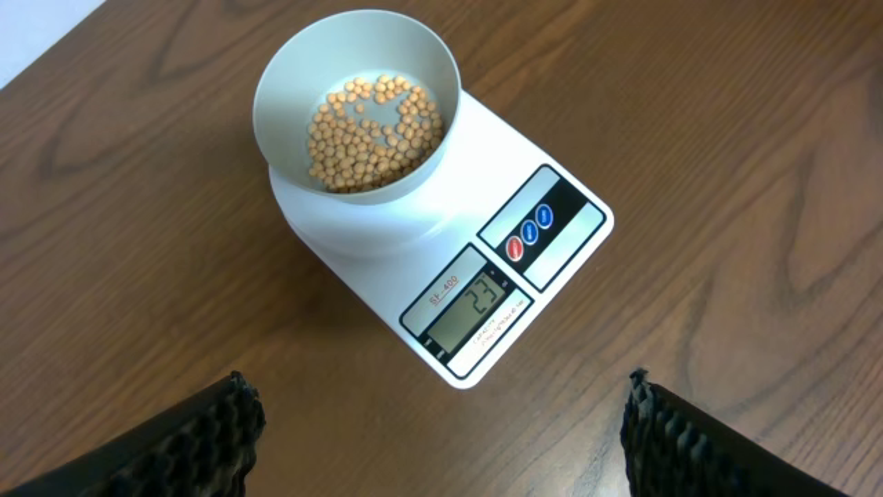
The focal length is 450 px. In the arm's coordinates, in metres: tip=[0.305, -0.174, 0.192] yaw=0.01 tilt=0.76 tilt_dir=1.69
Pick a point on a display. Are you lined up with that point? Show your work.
Display: pixel (479, 298)
Going straight down, the gripper lands at: (475, 392)
Gap right in the picture ≈ 0.004 m
Gap up in the picture ≈ 0.056 m
Picture right, in the arm's axes = (cos(yaw), sin(yaw)) = (cos(0.01), sin(0.01)) = (1.000, 0.010)
Picture up, in the arm's axes = (-sin(yaw), cos(yaw)) = (-0.010, 1.000)
Move = gap right * picture right + gap up * picture up = 0.004 * (1.000, 0.010) + 0.056 * (-0.010, 1.000) = (0.003, 0.056) m
New position = tip + move = (0.305, -0.174) + (0.003, 0.056) = (0.308, -0.118) m
Length of the move = sqrt(0.003^2 + 0.056^2) = 0.056 m
Lined up (within 0.02 m)? 0.056 >= 0.02, so no
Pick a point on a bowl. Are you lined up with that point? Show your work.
Bowl: pixel (363, 43)
Going straight down, the gripper lands at: (475, 392)
Gap right in the picture ≈ -0.065 m
Gap up in the picture ≈ 0.210 m
Picture right, in the arm's axes = (cos(yaw), sin(yaw)) = (cos(0.01), sin(0.01)) = (1.000, 0.010)
Picture up, in the arm's axes = (-sin(yaw), cos(yaw)) = (-0.010, 1.000)
Move = gap right * picture right + gap up * picture up = -0.065 * (1.000, 0.010) + 0.210 * (-0.010, 1.000) = (-0.067, 0.209) m
New position = tip + move = (0.305, -0.174) + (-0.067, 0.209) = (0.238, 0.035) m
Length of the move = sqrt((-0.067)^2 + 0.209^2) = 0.219 m
Lined up (within 0.02 m)? 0.219 >= 0.02, so no
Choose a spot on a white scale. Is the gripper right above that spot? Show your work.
White scale: pixel (458, 256)
Going straight down, the gripper lands at: (475, 392)
Gap right in the picture ≈ -0.009 m
Gap up in the picture ≈ 0.083 m
Picture right, in the arm's axes = (cos(yaw), sin(yaw)) = (cos(0.01), sin(0.01)) = (1.000, 0.010)
Picture up, in the arm's axes = (-sin(yaw), cos(yaw)) = (-0.010, 1.000)
Move = gap right * picture right + gap up * picture up = -0.009 * (1.000, 0.010) + 0.083 * (-0.010, 1.000) = (-0.010, 0.083) m
New position = tip + move = (0.305, -0.174) + (-0.010, 0.083) = (0.295, -0.091) m
Length of the move = sqrt((-0.010)^2 + 0.083^2) = 0.084 m
Lined up (within 0.02 m)? 0.084 >= 0.02, so no
